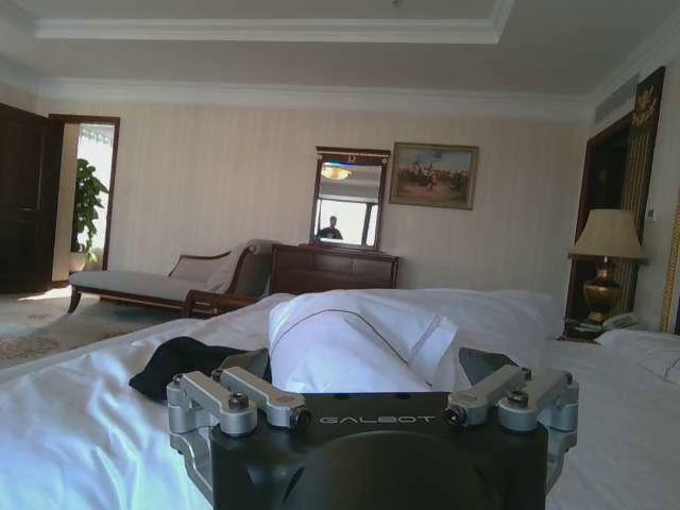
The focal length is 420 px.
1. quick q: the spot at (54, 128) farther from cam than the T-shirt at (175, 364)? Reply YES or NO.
YES
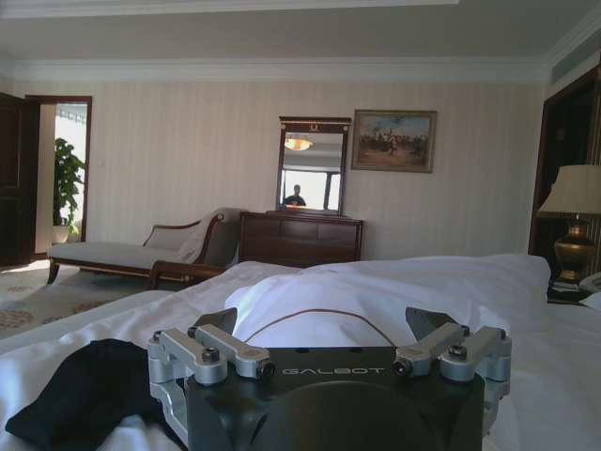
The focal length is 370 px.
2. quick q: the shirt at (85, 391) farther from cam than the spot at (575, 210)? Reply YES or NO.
NO
